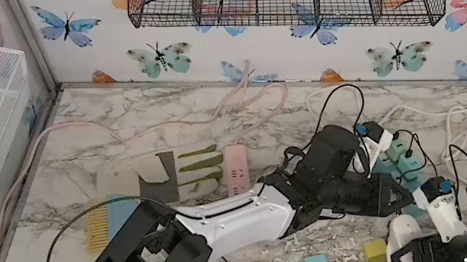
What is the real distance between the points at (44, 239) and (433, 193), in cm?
70.7
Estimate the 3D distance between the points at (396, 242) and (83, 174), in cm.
64.4
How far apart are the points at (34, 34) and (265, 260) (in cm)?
70.8
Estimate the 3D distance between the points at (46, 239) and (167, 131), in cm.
32.6
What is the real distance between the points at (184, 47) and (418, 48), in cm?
53.8
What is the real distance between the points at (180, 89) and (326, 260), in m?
0.545
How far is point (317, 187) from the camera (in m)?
0.728
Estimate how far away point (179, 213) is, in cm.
55.9
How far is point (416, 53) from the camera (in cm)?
121.6
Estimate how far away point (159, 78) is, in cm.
126.9
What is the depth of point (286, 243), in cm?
97.7
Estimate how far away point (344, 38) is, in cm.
119.0
